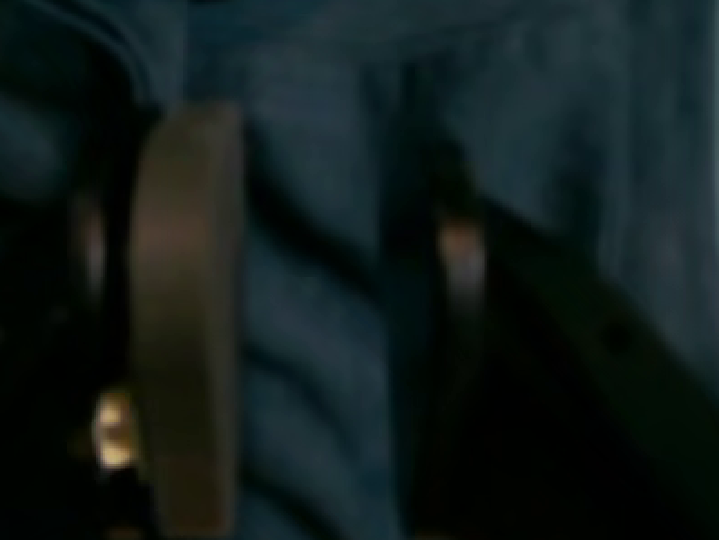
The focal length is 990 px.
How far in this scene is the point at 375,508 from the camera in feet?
0.506

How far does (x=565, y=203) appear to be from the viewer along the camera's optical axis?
14.2cm

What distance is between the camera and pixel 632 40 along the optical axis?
14.3 cm

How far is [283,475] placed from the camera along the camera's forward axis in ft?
0.494

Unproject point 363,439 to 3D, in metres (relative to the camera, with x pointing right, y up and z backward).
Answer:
(0.000, -0.025, -0.151)

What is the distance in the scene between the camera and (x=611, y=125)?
0.142 metres

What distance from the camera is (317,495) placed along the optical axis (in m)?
0.152

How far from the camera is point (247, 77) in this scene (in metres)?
0.142

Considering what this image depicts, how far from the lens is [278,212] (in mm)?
146

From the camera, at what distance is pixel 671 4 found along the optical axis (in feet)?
0.477

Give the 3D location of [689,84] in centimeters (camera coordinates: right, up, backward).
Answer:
(4.9, 2.8, -15.0)
